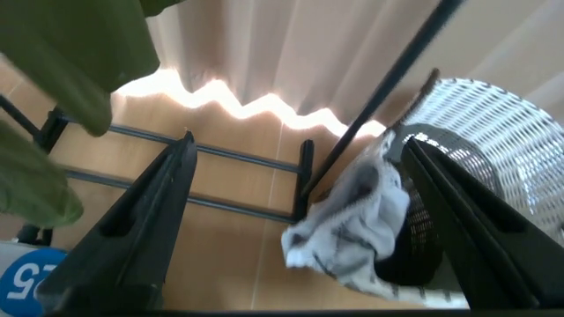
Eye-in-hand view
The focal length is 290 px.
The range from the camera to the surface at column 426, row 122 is 690 mm.
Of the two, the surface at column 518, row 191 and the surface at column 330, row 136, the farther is the surface at column 330, row 136.
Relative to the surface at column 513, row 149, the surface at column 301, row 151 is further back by 277 mm.
